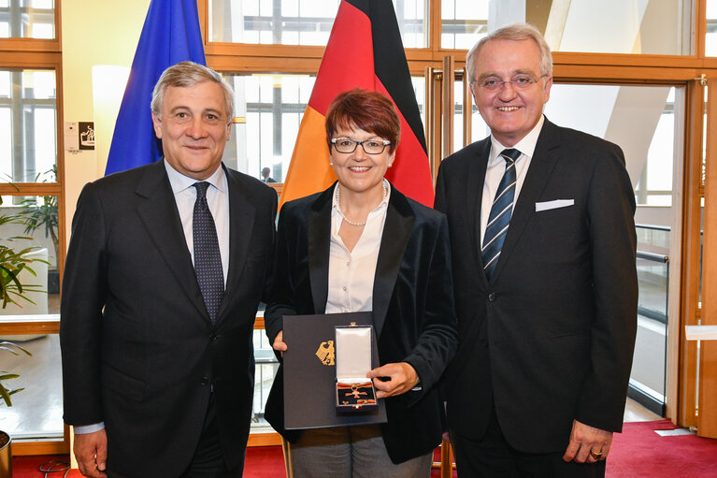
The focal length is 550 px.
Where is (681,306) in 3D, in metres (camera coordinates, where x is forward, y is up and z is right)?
(4.21, -0.51, 2.45)

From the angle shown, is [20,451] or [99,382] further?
[20,451]

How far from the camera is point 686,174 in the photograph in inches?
165

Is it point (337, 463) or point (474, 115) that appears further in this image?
point (474, 115)

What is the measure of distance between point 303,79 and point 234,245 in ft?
7.92

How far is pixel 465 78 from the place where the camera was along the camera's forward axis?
372cm

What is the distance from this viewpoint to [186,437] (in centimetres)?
177

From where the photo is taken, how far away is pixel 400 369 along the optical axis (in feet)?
5.34

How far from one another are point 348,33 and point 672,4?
280 cm

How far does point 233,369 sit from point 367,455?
525 millimetres

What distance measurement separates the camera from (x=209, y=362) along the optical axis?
1780mm

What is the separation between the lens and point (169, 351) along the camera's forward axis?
174cm

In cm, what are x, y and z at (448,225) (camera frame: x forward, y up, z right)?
(193, 5, 31)

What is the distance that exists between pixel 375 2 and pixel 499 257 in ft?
5.72

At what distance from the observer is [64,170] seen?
3.59 meters

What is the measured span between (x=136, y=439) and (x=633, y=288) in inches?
64.7

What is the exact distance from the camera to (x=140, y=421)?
1764 mm

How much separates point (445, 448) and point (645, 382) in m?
2.60

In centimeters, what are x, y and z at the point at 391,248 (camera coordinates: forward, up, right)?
(178, -3, 11)

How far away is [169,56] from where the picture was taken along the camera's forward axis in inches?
109
